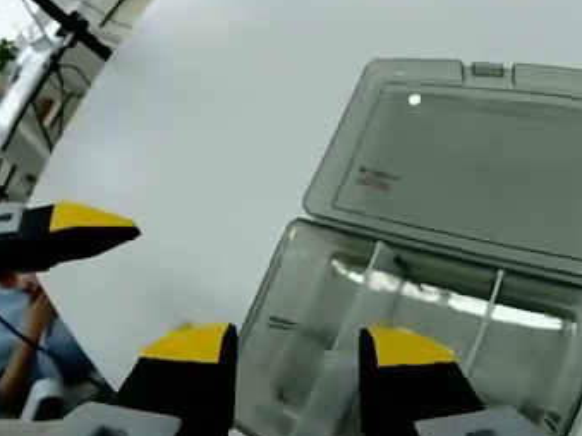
Looking at this photo, what's the depth of point (184, 90)?
15.6 inches
distance from camera to point (529, 306)?
5.9 inches
Estimate the camera's range to point (254, 211).
10.5 inches
how far point (184, 90) from point (237, 21)
4.4 inches
How much greater is the camera distance to point (237, 21) than to point (373, 43)?
5.2 inches
How far is point (129, 175) from where the picture was taken?
15.1 inches
